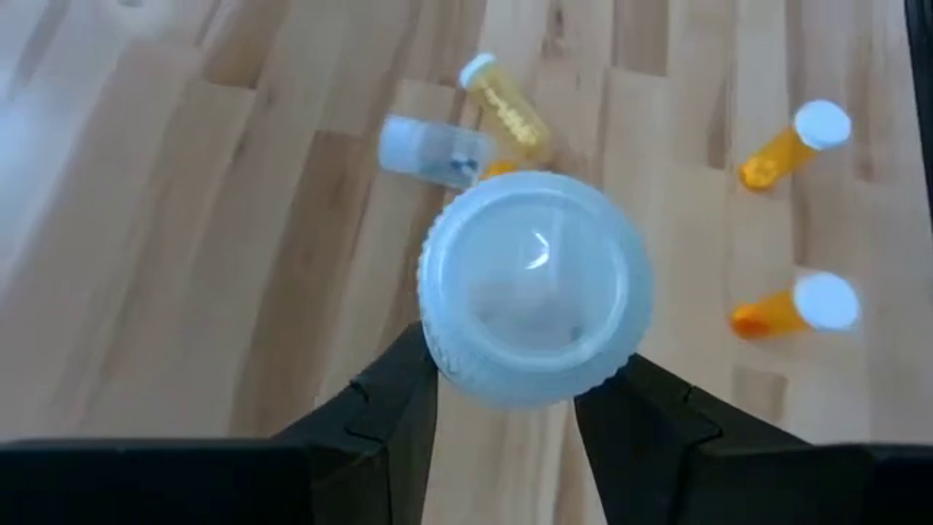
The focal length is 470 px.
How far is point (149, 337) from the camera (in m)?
0.256
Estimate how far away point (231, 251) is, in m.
0.270
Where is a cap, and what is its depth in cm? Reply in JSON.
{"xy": [535, 270], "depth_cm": 7.6}
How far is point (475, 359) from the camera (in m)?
0.073
